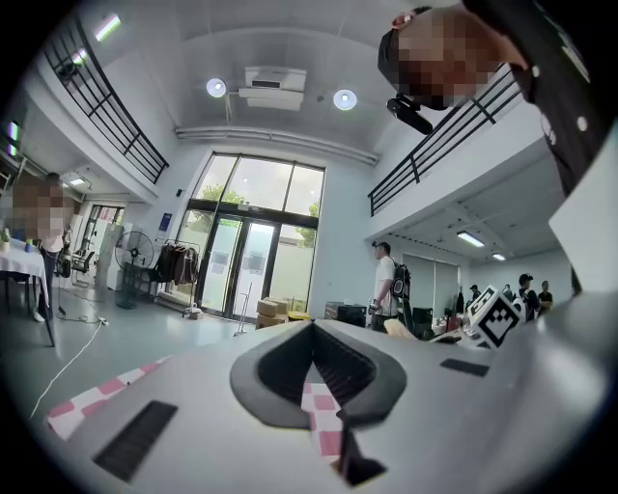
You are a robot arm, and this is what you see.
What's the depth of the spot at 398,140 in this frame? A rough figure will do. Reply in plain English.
Around 2.7 meters.

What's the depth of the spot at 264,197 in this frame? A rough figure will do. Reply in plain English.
Around 3.5 meters.

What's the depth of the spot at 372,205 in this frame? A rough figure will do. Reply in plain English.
Around 3.5 meters.

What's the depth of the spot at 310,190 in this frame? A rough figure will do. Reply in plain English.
Around 3.8 meters.

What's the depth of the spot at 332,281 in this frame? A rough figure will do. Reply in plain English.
Around 3.1 meters.

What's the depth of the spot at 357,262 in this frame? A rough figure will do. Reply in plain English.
Around 3.3 meters.

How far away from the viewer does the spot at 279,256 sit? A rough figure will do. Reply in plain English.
The spot at 279,256 sits about 3.3 meters away.

